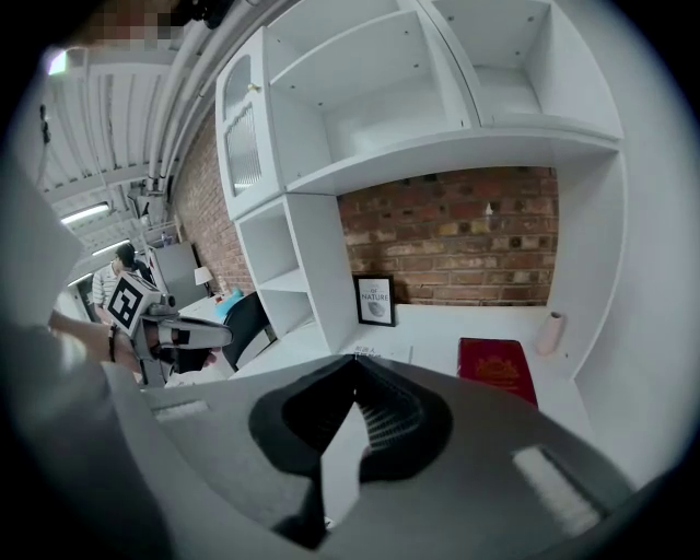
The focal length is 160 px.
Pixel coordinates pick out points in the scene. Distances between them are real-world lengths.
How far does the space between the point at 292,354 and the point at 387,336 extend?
0.352 metres

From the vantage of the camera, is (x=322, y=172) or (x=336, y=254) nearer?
(x=322, y=172)

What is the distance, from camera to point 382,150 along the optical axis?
9.08 inches

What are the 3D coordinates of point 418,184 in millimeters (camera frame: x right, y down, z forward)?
(207, -299, 477)

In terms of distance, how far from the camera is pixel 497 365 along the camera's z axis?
11.49 inches

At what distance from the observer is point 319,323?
1.543 feet

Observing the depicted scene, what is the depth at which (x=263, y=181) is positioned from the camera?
0.348 m

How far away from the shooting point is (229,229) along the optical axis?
1241 mm

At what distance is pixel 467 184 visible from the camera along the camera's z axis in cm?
41.0

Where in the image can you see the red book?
[499, 368]

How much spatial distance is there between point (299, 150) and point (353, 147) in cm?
18.2

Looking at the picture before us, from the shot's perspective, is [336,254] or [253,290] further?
[253,290]

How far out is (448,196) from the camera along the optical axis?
1.479ft

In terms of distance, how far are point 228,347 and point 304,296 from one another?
0.392m

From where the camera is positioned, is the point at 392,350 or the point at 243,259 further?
the point at 243,259

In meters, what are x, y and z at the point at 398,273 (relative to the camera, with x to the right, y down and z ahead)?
(0.173, -0.010, 0.632)

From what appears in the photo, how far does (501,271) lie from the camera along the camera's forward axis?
452 millimetres

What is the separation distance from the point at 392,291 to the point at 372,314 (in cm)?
12.9
